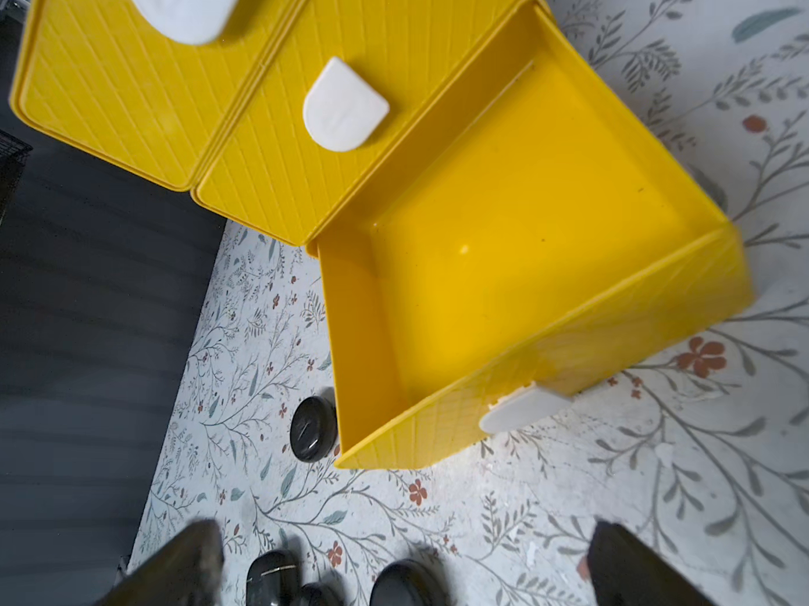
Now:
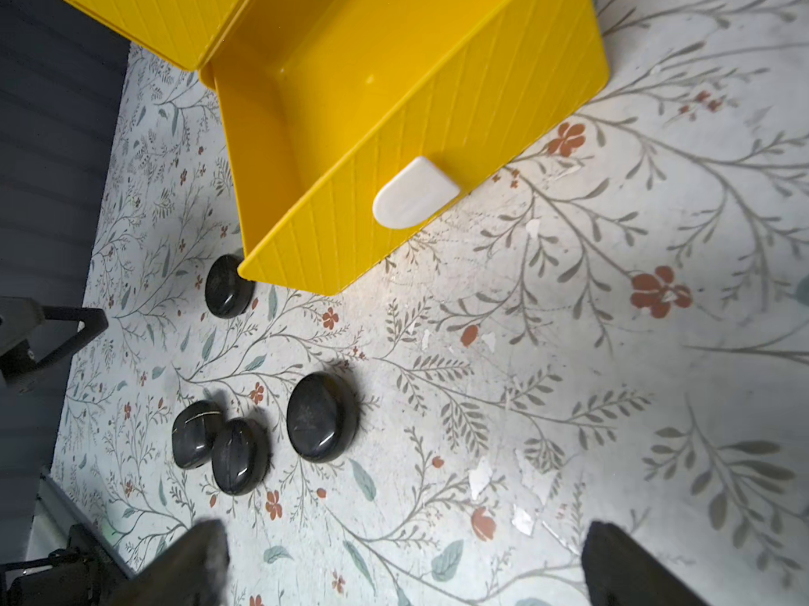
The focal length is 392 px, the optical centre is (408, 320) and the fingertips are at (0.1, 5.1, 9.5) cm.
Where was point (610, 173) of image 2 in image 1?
[766, 412]
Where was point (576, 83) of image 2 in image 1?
[716, 309]
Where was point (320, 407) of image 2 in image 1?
out of view
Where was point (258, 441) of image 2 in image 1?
out of view
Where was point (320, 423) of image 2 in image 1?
out of view
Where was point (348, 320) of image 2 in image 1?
[438, 500]
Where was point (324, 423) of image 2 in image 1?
out of view
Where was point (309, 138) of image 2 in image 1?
[399, 295]
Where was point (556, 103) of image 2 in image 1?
[690, 324]
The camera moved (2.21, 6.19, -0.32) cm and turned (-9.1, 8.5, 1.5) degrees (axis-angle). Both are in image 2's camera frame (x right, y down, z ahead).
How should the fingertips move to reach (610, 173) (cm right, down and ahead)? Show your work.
Match in image 1: (766, 412)
Lens distortion: small, but non-square pixels can throw off triangulation
Depth: about 16.6 cm
Right of the camera: about 8.6 cm
Down from the camera: about -5.8 cm
From the fingertips = (right, down, depth) - fingertips = (8.6, -5.8, 16.6) - (0.1, 5.1, 9.5) = (8.5, -10.9, 7.1) cm
Between the fingers? no
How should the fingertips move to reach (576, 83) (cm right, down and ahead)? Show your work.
Match in image 1: (716, 309)
Lens distortion: small, but non-square pixels can throw off triangulation
Depth: about 16.4 cm
Right of the camera: about 7.1 cm
Down from the camera: about -9.2 cm
From the fingertips = (right, down, depth) - fingertips = (7.1, -9.2, 16.4) - (0.1, 5.1, 9.5) = (7.0, -14.3, 6.9) cm
Between the fingers? no
